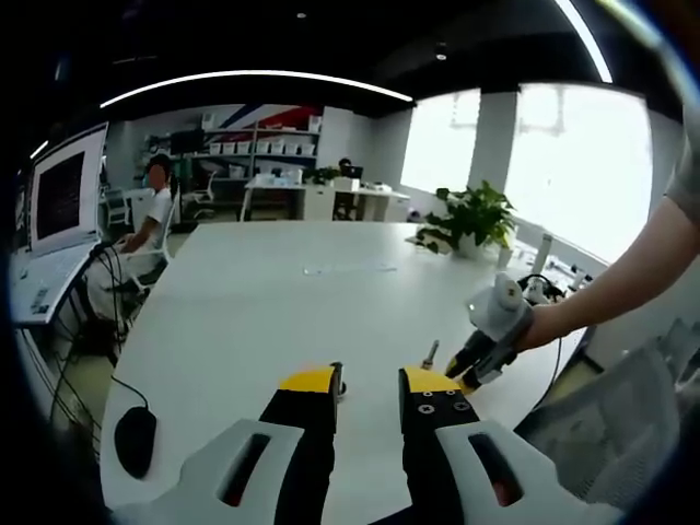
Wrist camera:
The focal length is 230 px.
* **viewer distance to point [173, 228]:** 2.74 m
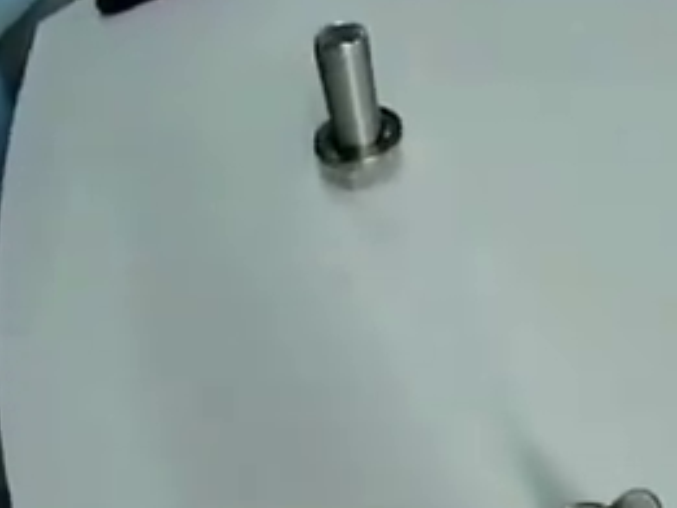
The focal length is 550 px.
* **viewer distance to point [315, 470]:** 0.17 m
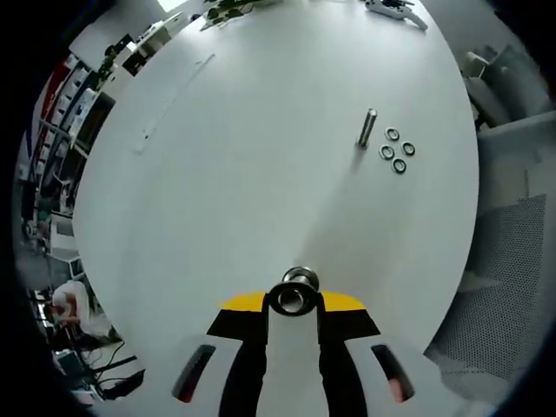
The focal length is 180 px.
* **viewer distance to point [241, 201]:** 0.21 m
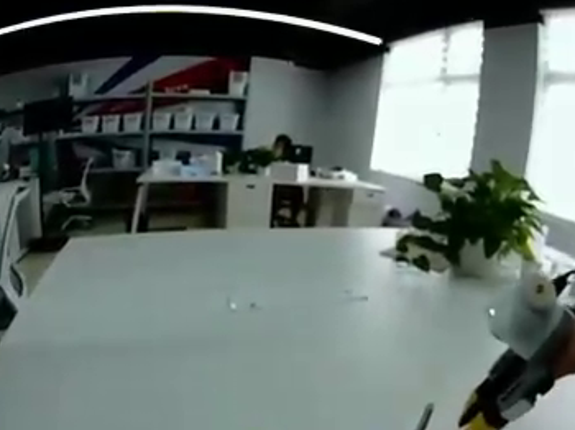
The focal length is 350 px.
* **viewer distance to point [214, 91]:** 5.25 m
